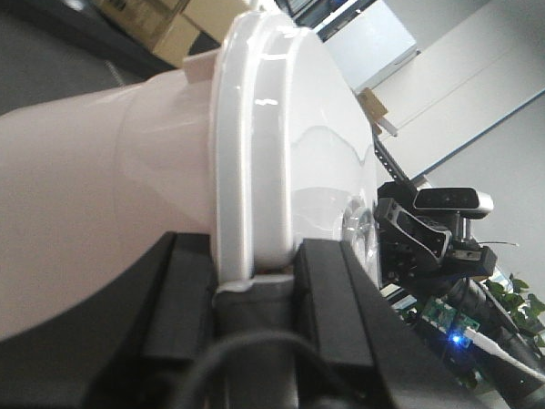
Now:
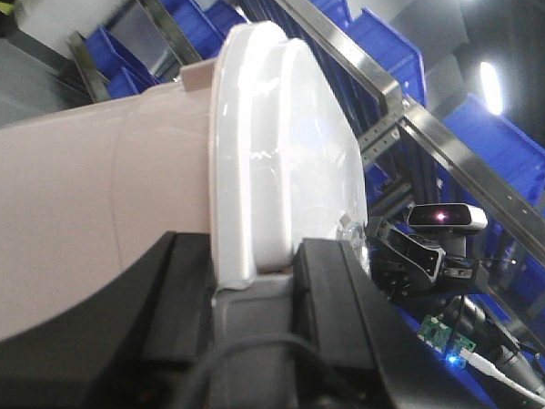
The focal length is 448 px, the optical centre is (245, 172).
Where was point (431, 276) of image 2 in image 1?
[438, 258]
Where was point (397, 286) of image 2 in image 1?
[404, 267]
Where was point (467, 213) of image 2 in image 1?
[474, 197]
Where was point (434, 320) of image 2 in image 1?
[439, 301]
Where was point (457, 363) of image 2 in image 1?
[461, 343]
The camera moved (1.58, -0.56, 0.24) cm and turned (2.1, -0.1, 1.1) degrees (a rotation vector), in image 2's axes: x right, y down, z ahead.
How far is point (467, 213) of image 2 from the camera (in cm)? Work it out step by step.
Same point in image 1: (474, 197)
Lens distortion: small
Corrected for the turn = (474, 197) rotated by (-2.1, 0.1, -1.1) degrees = (476, 209)
Disparity in x = 476 − 467 = 9 px, too small to triangulate
Depth by eye ≈ 47.2 cm
